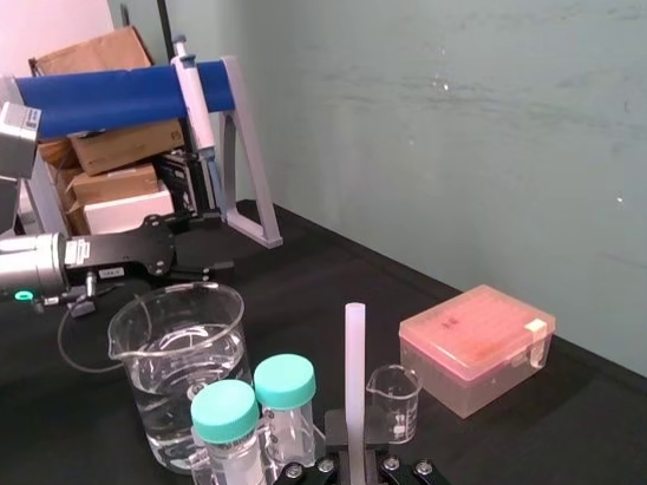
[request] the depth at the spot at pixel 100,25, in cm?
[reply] 234.1 cm
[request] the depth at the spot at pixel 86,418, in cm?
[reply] 40.7 cm
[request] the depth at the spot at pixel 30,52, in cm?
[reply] 222.2 cm
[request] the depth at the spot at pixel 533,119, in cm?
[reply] 71.6 cm
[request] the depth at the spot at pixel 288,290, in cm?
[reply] 59.6 cm
